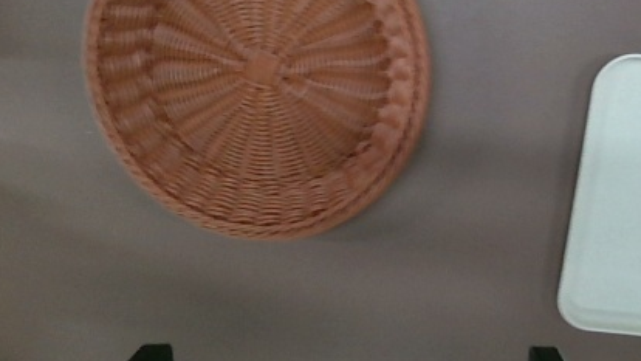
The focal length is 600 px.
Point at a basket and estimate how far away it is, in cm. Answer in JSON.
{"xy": [260, 61], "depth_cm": 53.6}
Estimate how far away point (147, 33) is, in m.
0.535
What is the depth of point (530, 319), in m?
0.593
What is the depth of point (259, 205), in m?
0.551
